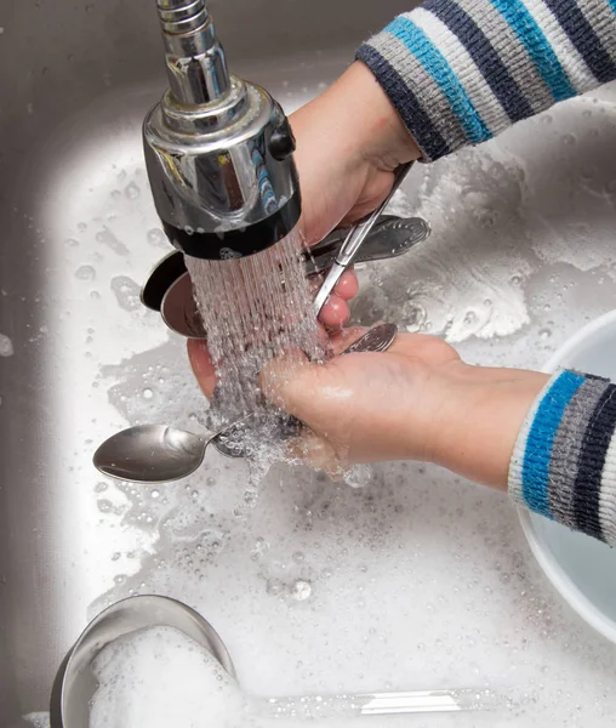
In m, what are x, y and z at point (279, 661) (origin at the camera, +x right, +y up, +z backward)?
(-0.02, -0.22, -0.55)

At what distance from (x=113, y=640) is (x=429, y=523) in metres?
0.25

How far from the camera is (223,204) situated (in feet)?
0.89

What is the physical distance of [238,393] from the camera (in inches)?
19.6

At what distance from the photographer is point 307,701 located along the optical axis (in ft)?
1.77

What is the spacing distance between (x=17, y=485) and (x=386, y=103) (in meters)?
0.41

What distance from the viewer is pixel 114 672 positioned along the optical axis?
0.53 m

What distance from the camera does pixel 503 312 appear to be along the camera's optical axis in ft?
2.10

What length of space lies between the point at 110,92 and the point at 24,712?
53cm

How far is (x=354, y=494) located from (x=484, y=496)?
0.34 feet

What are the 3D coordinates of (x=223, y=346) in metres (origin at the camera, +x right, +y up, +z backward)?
(-0.06, 0.01, -0.48)

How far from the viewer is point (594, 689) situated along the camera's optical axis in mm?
534

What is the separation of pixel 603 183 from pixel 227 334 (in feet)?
1.38

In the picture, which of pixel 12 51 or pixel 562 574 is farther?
pixel 12 51

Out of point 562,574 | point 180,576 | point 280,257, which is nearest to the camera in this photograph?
point 280,257

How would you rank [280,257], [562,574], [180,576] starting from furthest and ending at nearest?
[180,576]
[562,574]
[280,257]

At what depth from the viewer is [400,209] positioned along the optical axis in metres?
0.68

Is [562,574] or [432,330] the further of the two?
[432,330]

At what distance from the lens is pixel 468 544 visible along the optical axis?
57 centimetres

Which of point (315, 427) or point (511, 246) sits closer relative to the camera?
point (315, 427)

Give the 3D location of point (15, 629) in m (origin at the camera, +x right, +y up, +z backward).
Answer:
(-0.22, -0.20, -0.54)

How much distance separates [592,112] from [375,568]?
475mm

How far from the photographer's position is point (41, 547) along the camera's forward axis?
577mm
